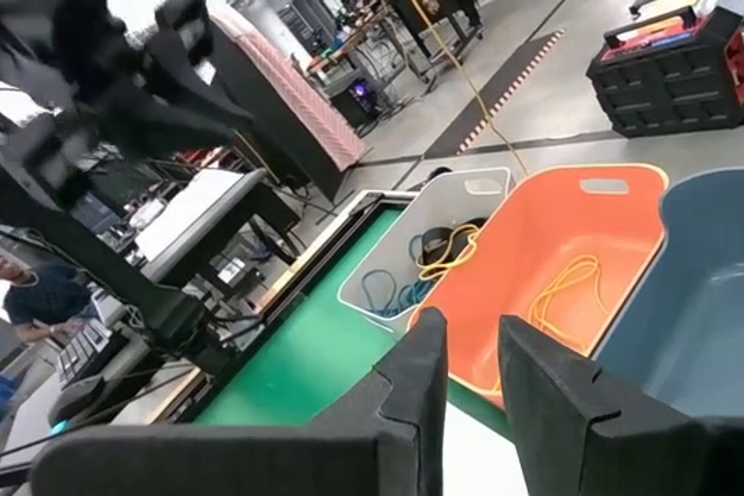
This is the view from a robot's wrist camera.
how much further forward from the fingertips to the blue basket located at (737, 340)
Roughly 14.7 centimetres.

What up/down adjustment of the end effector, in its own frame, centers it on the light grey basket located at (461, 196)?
Move 7.0 centimetres down.

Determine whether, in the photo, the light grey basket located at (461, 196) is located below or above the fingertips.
The light grey basket located at (461, 196) appears above the fingertips in the photo.

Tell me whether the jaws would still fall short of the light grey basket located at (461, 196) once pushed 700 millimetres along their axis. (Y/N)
N

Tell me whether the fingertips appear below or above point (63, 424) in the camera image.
The fingertips appear above point (63, 424) in the camera image.

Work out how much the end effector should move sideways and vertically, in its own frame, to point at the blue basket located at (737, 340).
Shift 18.2 centimetres right and 9.3 centimetres down.

